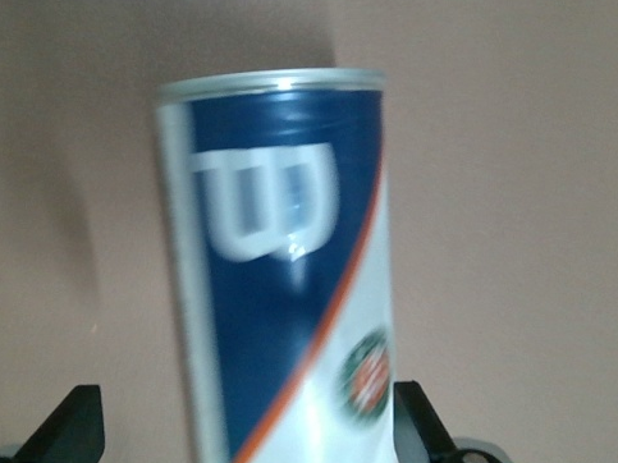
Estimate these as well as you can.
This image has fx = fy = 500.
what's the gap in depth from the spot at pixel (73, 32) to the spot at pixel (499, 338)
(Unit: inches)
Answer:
2.4 in.
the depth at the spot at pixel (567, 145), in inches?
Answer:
9.0 in.
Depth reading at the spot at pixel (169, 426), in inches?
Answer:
8.7 in.
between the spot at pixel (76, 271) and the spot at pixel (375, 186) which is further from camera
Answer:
The spot at pixel (76, 271).
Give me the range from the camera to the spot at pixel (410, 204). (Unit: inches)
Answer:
8.6 in.
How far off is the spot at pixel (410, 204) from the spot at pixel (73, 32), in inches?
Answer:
6.1 in.
